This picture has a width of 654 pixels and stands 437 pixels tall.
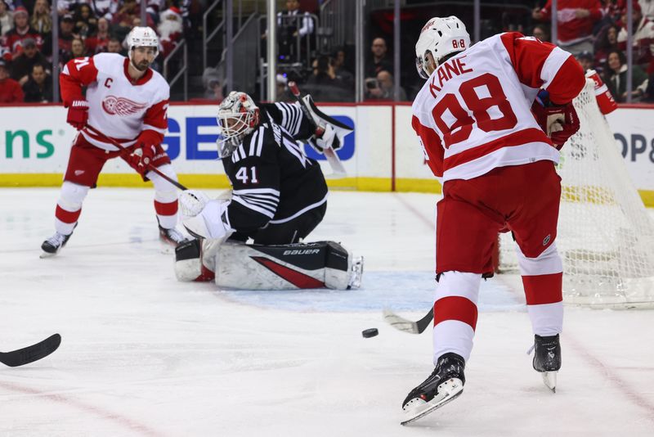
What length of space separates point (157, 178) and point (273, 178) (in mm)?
2896

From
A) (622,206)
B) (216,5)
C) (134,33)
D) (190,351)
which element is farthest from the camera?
(216,5)

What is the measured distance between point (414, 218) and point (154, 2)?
559 centimetres

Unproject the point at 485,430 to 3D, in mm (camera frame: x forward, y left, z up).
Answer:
(4441, -342, -458)

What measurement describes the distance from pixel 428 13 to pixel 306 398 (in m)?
11.4

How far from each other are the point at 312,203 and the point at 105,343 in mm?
2041

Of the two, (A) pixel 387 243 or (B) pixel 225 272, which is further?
(A) pixel 387 243

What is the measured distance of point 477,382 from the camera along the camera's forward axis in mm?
5234

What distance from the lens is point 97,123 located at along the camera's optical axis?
10.2 meters

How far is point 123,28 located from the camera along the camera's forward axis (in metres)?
17.0

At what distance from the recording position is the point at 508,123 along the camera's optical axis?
184 inches

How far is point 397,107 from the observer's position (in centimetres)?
1562

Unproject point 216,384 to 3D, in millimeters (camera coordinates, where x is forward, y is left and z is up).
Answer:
(5215, 281, -420)

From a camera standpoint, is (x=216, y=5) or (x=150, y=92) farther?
(x=216, y=5)

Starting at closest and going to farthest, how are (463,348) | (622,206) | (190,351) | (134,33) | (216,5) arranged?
(463,348) < (190,351) < (622,206) < (134,33) < (216,5)

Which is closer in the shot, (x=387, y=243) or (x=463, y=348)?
(x=463, y=348)

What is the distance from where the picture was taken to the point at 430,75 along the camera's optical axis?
194 inches

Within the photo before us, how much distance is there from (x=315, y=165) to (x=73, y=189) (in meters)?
2.10

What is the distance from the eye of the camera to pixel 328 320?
6.80 metres

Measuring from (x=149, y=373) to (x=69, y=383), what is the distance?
0.27m

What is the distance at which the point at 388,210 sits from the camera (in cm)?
1327

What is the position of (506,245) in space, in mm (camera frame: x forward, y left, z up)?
(8766, -765, -117)

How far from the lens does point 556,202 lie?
15.5 feet
